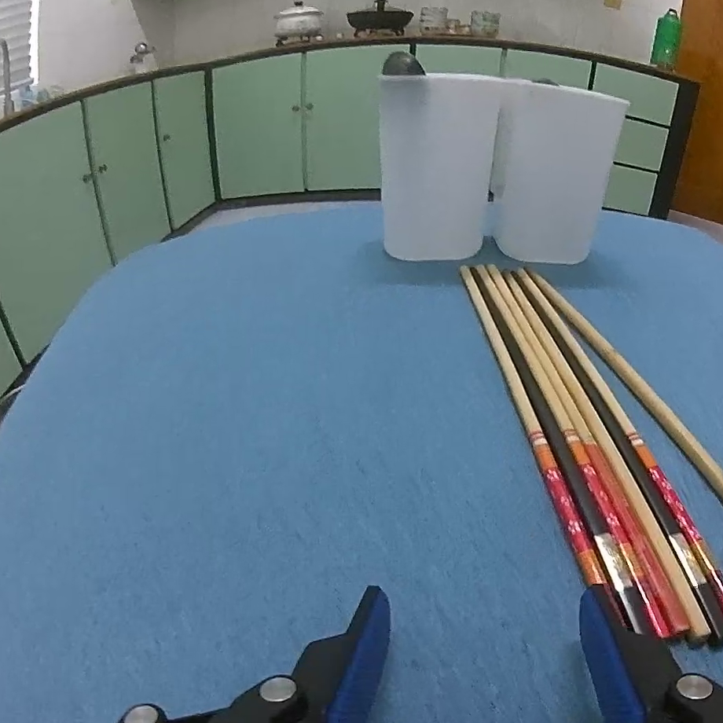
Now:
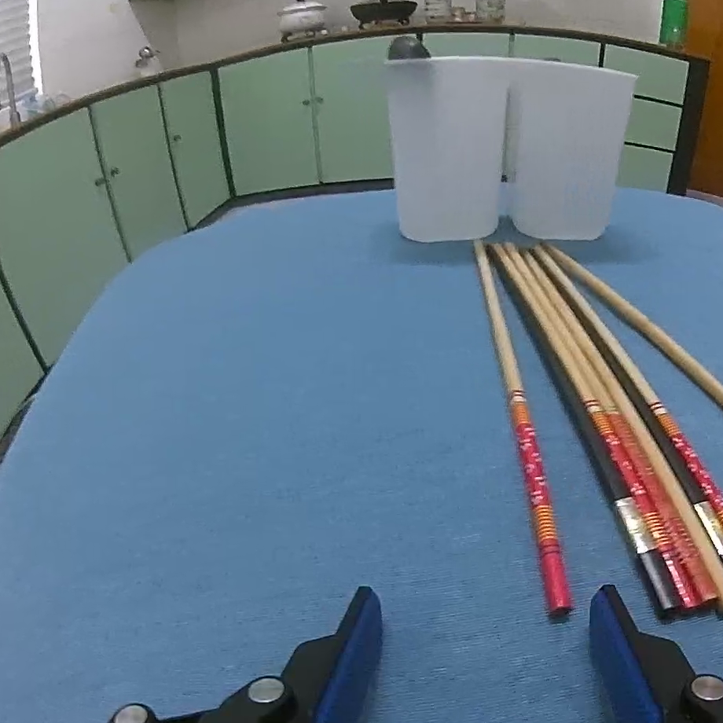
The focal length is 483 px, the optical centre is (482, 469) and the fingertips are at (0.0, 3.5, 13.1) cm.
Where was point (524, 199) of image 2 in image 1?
[509, 219]
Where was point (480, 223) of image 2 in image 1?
[464, 243]
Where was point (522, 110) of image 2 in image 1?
[512, 130]
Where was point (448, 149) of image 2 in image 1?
[437, 169]
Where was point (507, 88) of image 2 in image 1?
[499, 108]
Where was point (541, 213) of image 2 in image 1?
[526, 234]
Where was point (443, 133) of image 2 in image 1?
[434, 152]
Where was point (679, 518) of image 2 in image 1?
[653, 550]
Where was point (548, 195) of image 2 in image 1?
[534, 216]
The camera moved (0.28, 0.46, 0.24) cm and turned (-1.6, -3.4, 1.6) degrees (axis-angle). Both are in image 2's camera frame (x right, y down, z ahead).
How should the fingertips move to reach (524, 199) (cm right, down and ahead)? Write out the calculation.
Same point in image 1: (509, 219)
Lens distortion: too large to triangulate
Depth ≈ 26.9 cm
Right of the camera ≈ 2.7 cm
Down from the camera ≈ -17.0 cm
Offset = (right, down, depth) − fingertips = (2.7, -17.0, 26.9) − (0.0, 3.5, 13.1) = (2.7, -20.5, 13.8) cm
Between the fingers? no
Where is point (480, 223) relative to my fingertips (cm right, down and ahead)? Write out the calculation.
Same point in image 1: (464, 243)
Lens distortion: too large to triangulate
Depth ≈ 27.2 cm
Right of the camera ≈ -0.1 cm
Down from the camera ≈ -15.3 cm
Offset = (right, down, depth) − fingertips = (-0.1, -15.3, 27.2) − (0.0, 3.5, 13.1) = (-0.1, -18.8, 14.1) cm
Between the fingers? no
